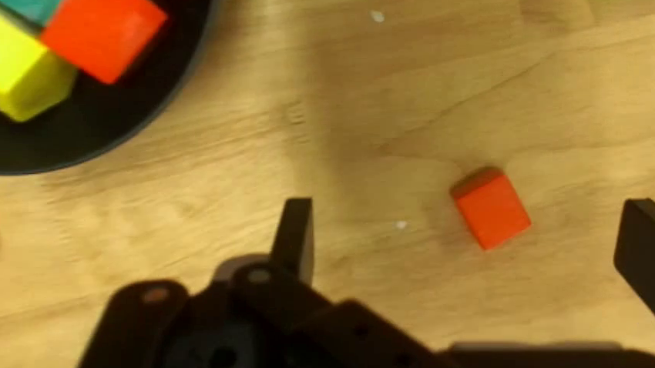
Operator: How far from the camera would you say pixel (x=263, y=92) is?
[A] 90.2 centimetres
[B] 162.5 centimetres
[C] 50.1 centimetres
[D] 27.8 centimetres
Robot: [D]
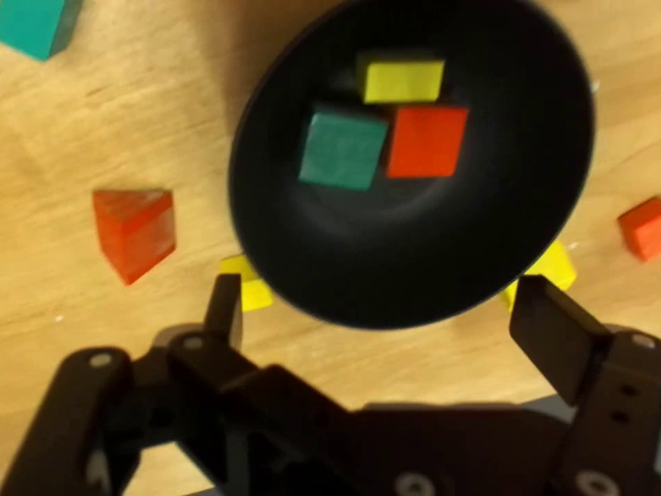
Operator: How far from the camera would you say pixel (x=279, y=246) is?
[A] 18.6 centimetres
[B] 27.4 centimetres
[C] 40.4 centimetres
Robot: [B]
